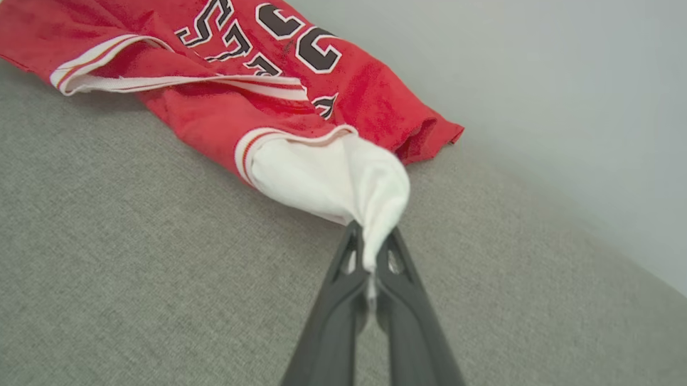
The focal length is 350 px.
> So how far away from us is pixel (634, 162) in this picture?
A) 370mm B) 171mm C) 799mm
A
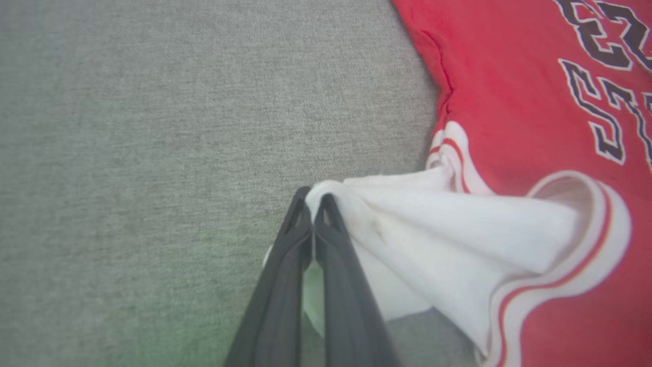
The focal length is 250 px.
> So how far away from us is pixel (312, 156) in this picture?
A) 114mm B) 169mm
A
